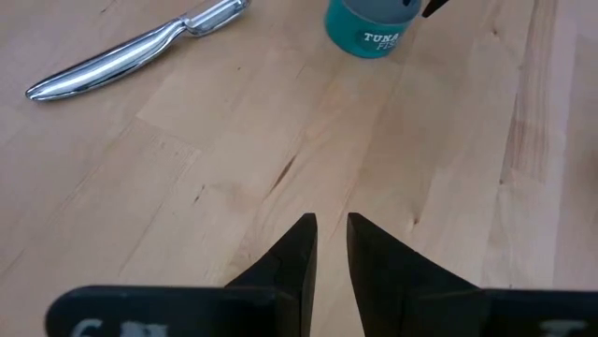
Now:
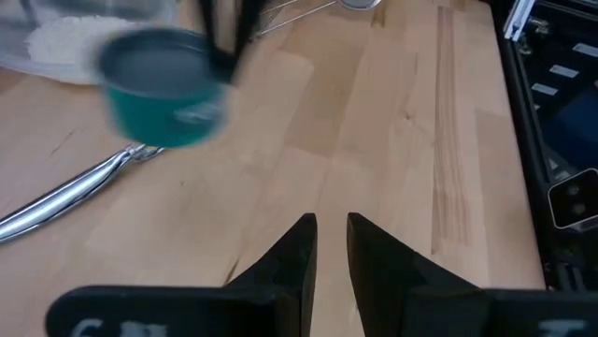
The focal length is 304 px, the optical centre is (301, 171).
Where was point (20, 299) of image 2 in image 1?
[77, 159]
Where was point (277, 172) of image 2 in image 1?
[343, 72]
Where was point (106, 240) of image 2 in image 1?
[159, 115]
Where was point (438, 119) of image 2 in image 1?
[531, 40]
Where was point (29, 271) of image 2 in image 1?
[84, 134]
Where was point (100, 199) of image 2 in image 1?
[152, 72]
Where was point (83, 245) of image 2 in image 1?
[136, 117]
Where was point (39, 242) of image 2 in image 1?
[92, 108]
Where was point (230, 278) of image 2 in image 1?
[286, 174]
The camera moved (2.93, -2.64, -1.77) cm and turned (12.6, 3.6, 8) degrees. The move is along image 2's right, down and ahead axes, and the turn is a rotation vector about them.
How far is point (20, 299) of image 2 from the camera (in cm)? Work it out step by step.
Same point in image 1: (77, 159)
Lens distortion: small
With the camera's turn undone = (77, 159) rotated by (-12.6, -3.6, -8) degrees = (45, 263)
Shift in y = 263 - 299 = -36 px
Pixels from centre = 263 - 171 = 92 px
Depth = (focal length · move down - pixels from centre · move ahead) / shift = (304 · (-2.64) - 92 · (-1.77)) / (-36) = (-802.56 - (-162.84)) / (-36) = -639.72 / (-36) = 17.8 cm
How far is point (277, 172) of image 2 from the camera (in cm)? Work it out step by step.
Same point in image 1: (343, 72)
Lens distortion: small
With the camera's turn undone = (343, 72) rotated by (-12.6, -3.6, -8) degrees = (313, 139)
Shift in x = 313 - 277 = 36 px
Pixels from centre = 313 - 301 = 12 px
Depth = (focal length · move right - pixels from centre · move ahead) / shift = (304 · 2.93 - 12 · (-1.77)) / 36 = (890.72 - (-21.24)) / 36 = 911.96 / 36 = 25.3 cm
